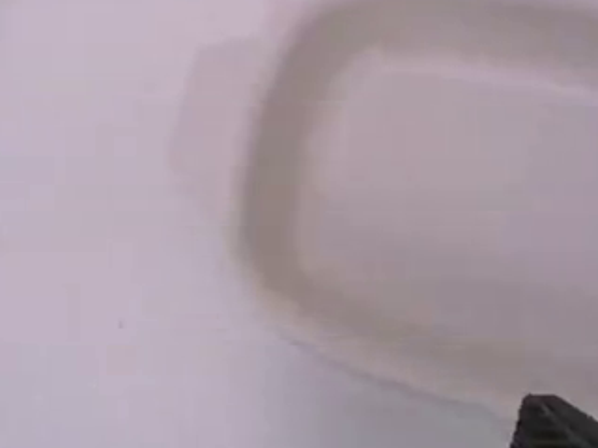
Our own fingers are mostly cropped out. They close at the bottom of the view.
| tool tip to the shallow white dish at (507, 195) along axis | 17.6 centimeters. |
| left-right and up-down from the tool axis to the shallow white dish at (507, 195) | Right by 10.4 centimeters; down by 5.5 centimeters. |
